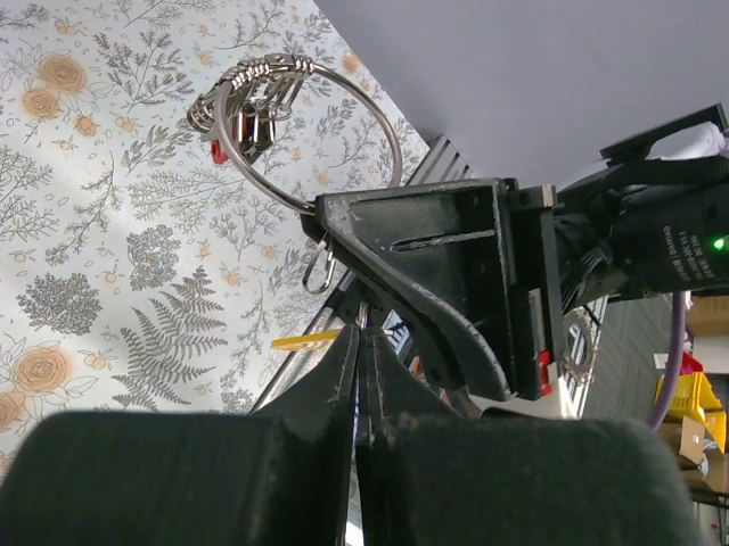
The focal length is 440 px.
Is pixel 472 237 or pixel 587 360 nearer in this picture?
pixel 472 237

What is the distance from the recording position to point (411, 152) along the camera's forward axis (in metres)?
0.74

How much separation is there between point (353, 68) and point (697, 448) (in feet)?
10.68

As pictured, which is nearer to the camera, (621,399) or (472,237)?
(472,237)

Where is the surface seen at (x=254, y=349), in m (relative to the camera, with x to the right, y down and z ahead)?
(-0.128, 0.080, 0.502)

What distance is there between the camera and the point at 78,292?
0.41m

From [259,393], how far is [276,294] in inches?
4.58

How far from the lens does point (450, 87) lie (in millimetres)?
727

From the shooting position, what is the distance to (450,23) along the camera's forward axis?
0.65m

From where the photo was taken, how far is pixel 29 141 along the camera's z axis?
406 mm

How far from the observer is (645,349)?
3.14 meters

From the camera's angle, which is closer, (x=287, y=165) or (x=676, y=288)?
(x=676, y=288)

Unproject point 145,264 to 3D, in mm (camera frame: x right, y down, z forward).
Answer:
(-226, -15, 448)

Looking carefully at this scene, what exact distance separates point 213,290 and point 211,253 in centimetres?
4.2

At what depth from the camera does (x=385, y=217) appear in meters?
0.18

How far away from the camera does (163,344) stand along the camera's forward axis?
44.4 centimetres

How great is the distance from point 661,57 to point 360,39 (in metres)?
0.44
